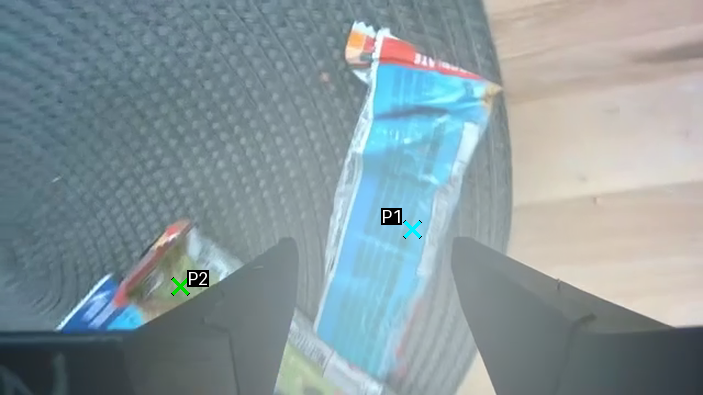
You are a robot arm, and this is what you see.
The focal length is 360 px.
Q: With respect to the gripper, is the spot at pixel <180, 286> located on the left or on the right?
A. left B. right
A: A
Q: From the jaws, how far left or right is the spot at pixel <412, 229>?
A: right by 0.007 metres
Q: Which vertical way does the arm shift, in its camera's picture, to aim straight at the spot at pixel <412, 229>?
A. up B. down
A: A
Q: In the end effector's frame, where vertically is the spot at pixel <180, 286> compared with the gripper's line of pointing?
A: down by 0.012 metres
